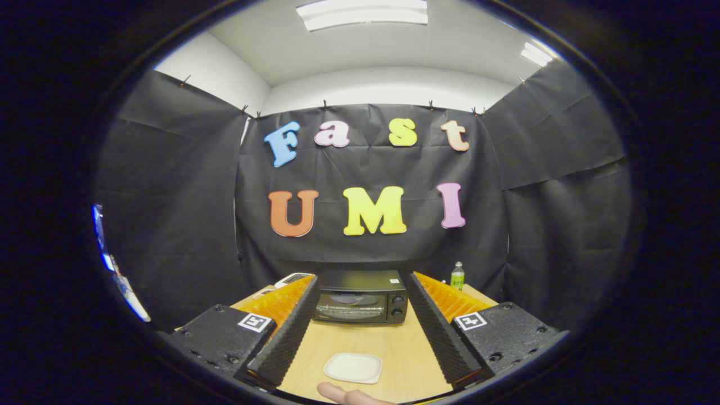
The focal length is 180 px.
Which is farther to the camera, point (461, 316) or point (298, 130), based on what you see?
point (298, 130)

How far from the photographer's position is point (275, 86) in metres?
1.496

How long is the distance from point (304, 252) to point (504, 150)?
1539 millimetres

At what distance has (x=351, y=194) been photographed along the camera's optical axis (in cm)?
104.6

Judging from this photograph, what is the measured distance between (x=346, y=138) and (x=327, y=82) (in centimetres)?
103.2

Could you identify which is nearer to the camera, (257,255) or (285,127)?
(257,255)

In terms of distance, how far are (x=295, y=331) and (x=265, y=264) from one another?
1.095m

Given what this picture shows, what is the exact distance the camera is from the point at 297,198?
1025mm

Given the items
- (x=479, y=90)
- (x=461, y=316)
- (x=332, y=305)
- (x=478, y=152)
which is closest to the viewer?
(x=461, y=316)

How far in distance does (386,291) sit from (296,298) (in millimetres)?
489

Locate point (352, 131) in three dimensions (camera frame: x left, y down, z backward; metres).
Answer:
(0.082, -0.565, -1.124)

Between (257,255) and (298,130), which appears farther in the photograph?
(298,130)

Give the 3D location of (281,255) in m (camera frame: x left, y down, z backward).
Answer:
(0.488, 0.337, -0.939)

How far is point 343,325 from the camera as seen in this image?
1.673 ft

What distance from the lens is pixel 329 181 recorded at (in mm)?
1060

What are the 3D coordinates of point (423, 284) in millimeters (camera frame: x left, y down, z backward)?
(-44, 69, -119)

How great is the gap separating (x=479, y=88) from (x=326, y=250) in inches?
90.37

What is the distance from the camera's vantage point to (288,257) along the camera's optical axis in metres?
0.937

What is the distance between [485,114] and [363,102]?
41.16 inches

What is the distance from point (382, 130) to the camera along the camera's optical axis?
3.697 feet

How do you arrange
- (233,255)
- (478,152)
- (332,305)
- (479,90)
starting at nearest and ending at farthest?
(332,305)
(233,255)
(478,152)
(479,90)

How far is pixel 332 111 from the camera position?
1160 millimetres

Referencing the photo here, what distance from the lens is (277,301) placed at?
0.300 ft
